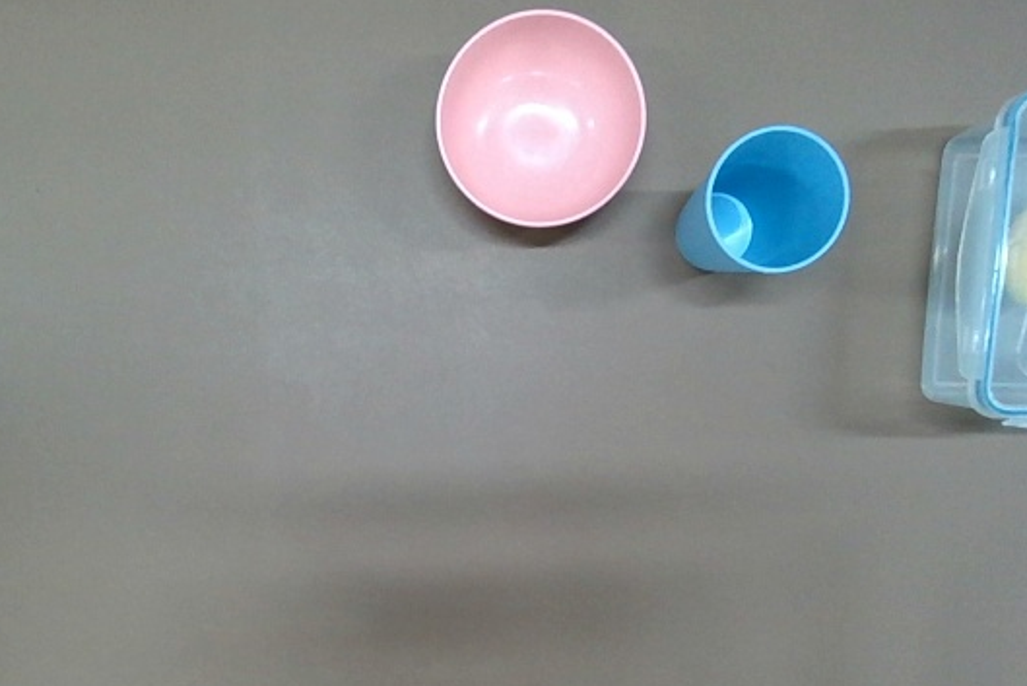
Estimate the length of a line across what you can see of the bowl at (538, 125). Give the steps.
True size ≈ 13.6 cm
Opposite edges: (437, 118), (645, 118)
Size in the image = 645 − 437 = 208 px
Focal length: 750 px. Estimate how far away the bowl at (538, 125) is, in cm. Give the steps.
Depth = focal length × true size / size in the image = 750 × 13.6 / 208 = 49.0 cm
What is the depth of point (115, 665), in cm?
58.4
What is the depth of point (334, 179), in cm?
54.1
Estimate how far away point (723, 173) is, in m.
0.496
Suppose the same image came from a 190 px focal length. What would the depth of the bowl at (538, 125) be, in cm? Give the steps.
Depth = focal length × true size / size in the image = 190 × 13.6 / 208 = 12.4 cm
